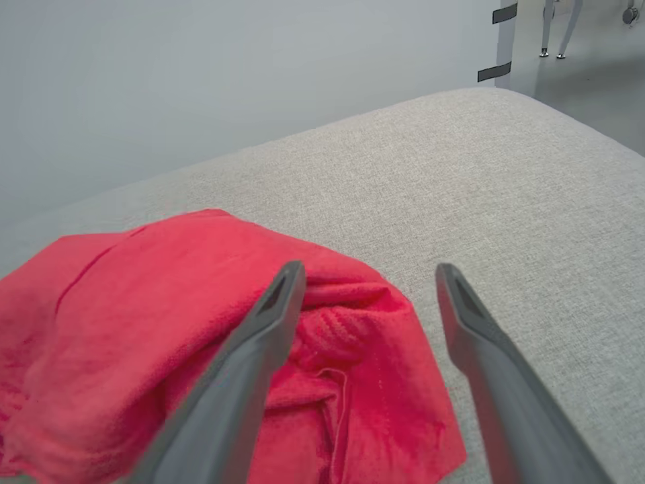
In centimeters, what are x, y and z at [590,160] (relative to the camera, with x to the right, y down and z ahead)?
(22.7, -6.9, 25.3)

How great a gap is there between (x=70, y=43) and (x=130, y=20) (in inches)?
3.81

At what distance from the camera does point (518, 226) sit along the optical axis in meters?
0.214

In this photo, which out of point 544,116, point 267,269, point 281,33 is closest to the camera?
point 267,269

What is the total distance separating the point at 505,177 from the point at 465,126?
99mm

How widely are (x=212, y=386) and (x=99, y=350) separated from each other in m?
0.087

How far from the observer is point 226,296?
133mm

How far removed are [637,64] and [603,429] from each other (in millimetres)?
1760

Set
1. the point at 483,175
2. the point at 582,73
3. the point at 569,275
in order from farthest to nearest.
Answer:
the point at 582,73 > the point at 483,175 > the point at 569,275

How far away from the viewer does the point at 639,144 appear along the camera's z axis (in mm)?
848

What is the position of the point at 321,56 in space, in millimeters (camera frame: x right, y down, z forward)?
(-1, -310, 550)

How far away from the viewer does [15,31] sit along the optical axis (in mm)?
483

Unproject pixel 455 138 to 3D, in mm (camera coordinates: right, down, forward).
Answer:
(131, -102, 312)

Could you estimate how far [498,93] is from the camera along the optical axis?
391 millimetres

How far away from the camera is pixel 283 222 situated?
10.74 inches

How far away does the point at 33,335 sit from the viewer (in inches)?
6.02

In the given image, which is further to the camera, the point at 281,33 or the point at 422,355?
the point at 281,33

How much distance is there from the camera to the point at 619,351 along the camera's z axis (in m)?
0.148

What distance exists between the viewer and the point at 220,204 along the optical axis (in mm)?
318

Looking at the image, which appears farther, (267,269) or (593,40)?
(593,40)

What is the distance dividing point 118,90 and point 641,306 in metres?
0.697

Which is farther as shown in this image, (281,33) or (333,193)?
(281,33)

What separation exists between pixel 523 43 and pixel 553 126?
173.6 cm
